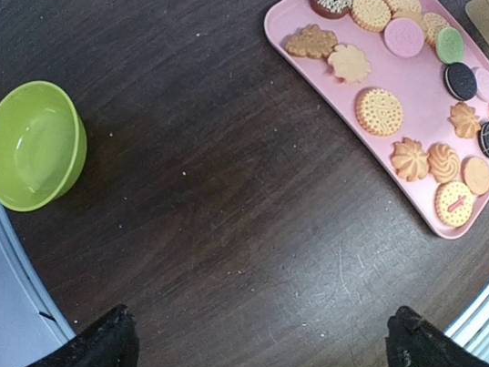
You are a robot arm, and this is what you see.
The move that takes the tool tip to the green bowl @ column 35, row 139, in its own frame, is 22.2 cm to the left, 1.2 cm up and 17.1 cm forward.
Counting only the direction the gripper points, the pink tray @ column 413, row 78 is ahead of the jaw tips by 24.6 cm.
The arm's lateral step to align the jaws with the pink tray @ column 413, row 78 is 16.4 cm to the right.
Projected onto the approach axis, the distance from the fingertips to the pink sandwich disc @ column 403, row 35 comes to 25.6 cm.
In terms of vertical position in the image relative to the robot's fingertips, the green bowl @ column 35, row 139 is further up.
